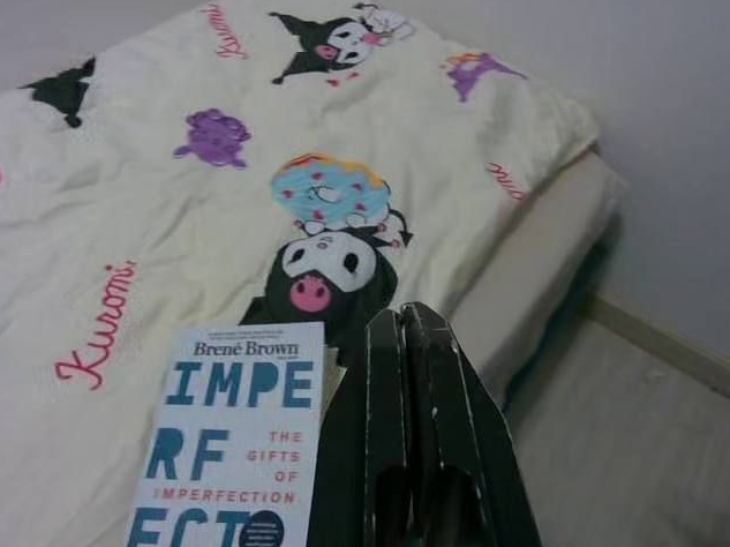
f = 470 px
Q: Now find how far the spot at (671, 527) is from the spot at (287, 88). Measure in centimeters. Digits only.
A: 94
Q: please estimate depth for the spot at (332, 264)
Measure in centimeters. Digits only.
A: 50
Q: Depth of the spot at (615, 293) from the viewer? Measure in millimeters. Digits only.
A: 918
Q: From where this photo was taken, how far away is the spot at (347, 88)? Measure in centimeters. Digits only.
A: 69
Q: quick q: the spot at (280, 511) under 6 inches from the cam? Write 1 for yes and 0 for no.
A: 0
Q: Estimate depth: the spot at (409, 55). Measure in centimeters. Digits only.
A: 74
